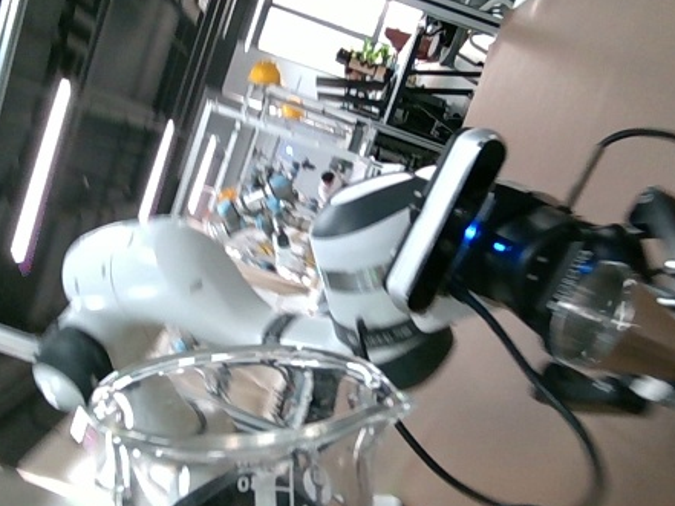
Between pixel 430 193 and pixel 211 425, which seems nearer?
pixel 211 425

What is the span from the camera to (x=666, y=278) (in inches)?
12.52

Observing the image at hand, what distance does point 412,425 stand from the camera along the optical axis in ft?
3.443

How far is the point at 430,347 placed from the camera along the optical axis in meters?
0.427

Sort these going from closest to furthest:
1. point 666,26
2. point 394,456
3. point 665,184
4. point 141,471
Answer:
point 141,471 < point 665,184 < point 666,26 < point 394,456

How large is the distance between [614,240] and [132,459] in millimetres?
286

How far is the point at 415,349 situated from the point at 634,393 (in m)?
0.140

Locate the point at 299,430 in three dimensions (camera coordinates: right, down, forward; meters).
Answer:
(-0.007, 0.031, 0.101)

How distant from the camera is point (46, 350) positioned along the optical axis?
1.814ft

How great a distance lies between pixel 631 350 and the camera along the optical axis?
290 mm

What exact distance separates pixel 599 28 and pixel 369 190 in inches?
24.64

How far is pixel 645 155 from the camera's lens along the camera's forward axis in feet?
2.008

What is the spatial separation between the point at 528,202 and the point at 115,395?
10.59 inches

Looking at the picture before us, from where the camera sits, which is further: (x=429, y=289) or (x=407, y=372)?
(x=407, y=372)

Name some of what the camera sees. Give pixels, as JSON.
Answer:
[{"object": "clear glass beaker", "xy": [251, 482]}]

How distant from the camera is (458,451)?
816 mm

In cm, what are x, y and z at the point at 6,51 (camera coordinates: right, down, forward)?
(-81.5, -49.9, 141.6)

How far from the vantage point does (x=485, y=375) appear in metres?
0.813
